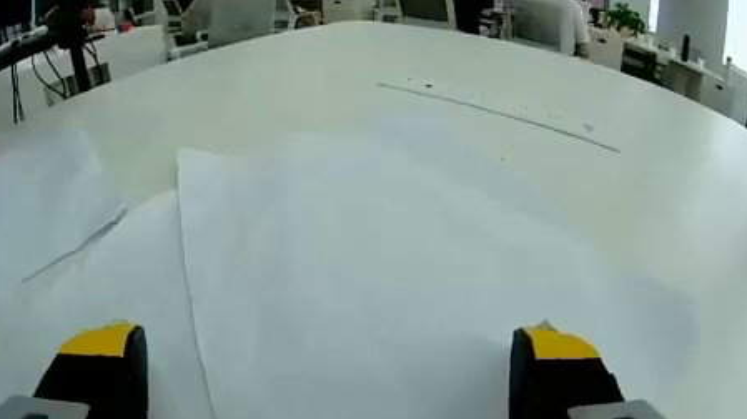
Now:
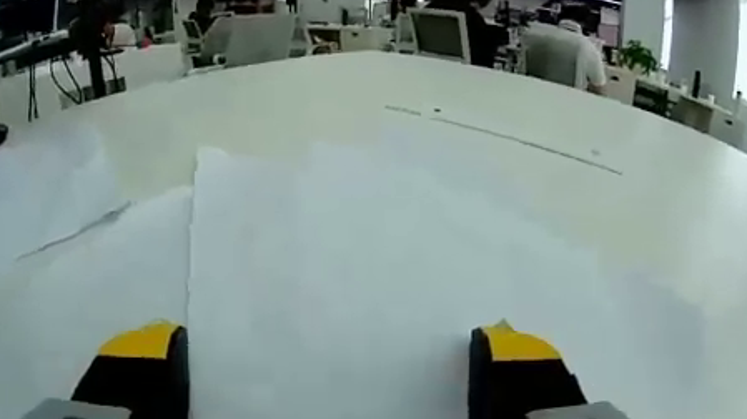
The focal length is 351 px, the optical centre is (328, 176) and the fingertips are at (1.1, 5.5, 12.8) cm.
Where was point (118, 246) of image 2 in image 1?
[114, 261]
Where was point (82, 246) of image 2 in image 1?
[79, 264]
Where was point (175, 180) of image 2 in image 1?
[167, 183]
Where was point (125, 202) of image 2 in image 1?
[120, 208]
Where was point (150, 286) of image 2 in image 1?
[154, 301]
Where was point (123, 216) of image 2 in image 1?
[118, 227]
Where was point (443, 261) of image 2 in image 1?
[440, 255]
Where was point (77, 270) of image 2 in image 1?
[80, 289]
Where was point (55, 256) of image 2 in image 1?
[56, 277]
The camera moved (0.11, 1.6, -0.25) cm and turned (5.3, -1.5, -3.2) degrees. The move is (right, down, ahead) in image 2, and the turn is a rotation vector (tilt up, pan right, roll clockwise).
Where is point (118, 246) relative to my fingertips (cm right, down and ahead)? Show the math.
In image 1: (114, 261)
Lens distortion: noticeable, but triangulation still works here
Corrected for the turn = (114, 261) rotated by (-5.3, 1.5, 3.2) degrees = (116, 282)
Disparity in y = 282 - 246 = 36 px
Pixels from centre = 282 - 176 = 106 px
Depth = (focal length * move down - pixels from centre * move ahead) / disparity = (351 * 1.6 - 106 * (-0.25)) / 36 = (561.6 - (-26.5)) / 36 = 588.1 / 36 = 16.3 cm
Right of the camera: about -11.4 cm
Down from the camera: about 3.8 cm
From the fingertips = (right, down, depth) - fingertips = (-11.4, 3.8, 16.3) - (1.1, 5.5, 12.8) = (-12.5, -1.7, 3.5) cm
Between the fingers? no
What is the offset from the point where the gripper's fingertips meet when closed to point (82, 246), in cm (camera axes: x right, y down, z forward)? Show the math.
In image 1: (79, 264)
Lens distortion: noticeable, but triangulation still works here
Corrected for the turn = (79, 264) rotated by (-5.3, 1.5, 3.2) degrees = (81, 283)
Disparity in y = 283 - 246 = 37 px
Pixels from centre = 283 - 176 = 107 px
Depth = (focal length * move down - pixels from centre * move ahead) / disparity = (351 * 1.6 - 107 * (-0.25)) / 37 = (561.6 - (-26.75)) / 37 = 588.35 / 37 = 15.9 cm
Right of the camera: about -13.9 cm
Down from the camera: about 4.0 cm
From the fingertips = (right, down, depth) - fingertips = (-13.9, 4.0, 15.9) - (1.1, 5.5, 12.8) = (-15.0, -1.5, 3.1) cm
Between the fingers? no
